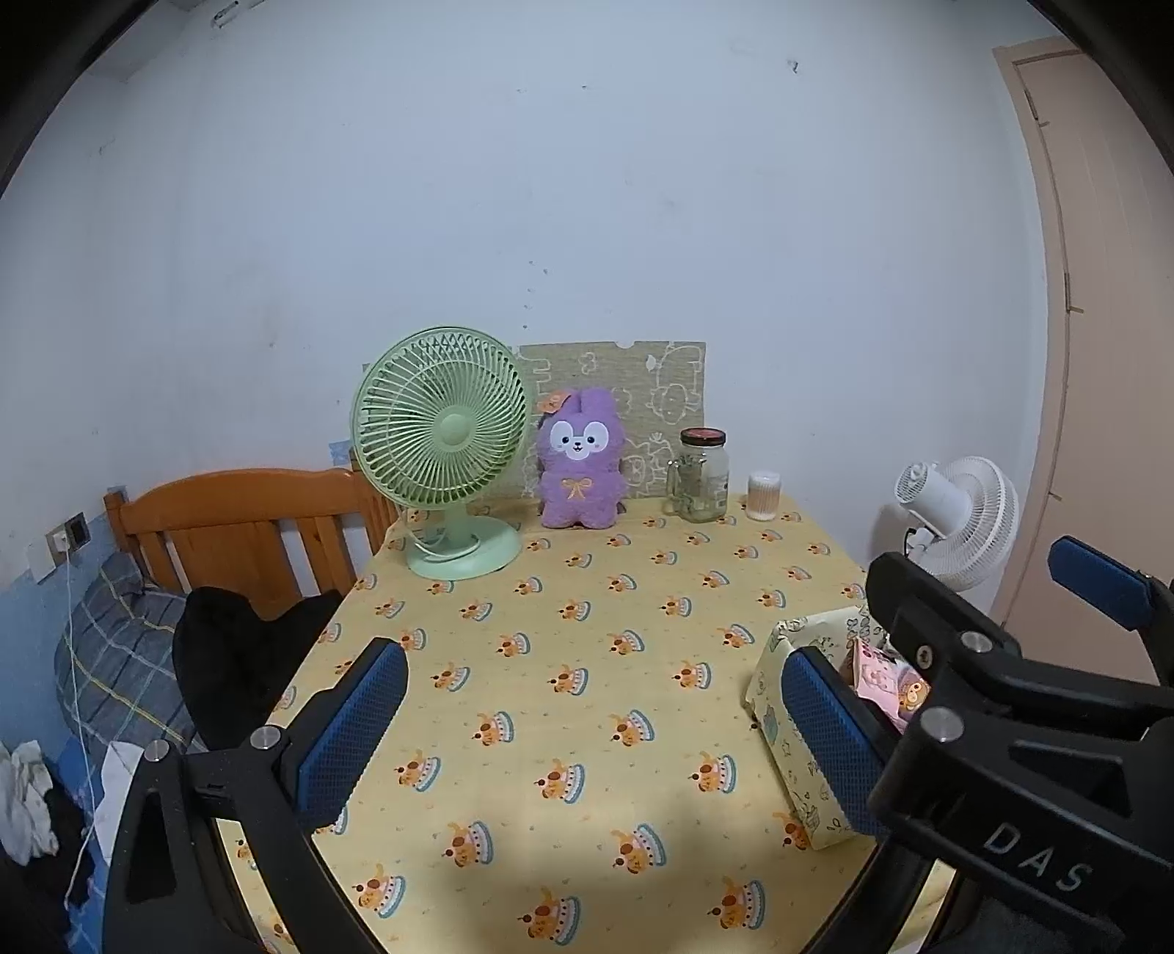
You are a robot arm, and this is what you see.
**Question:** If the robot picked up the purple plush and set it down at the green desk fan, would the object move farther from the camera or closer to the camera?
**Answer:** closer

**Question:** Considering only width, is the purple plush too wide to pass between fingers opened to 200 mm? Write 1 for yes and 0 for no.
**Answer:** 0

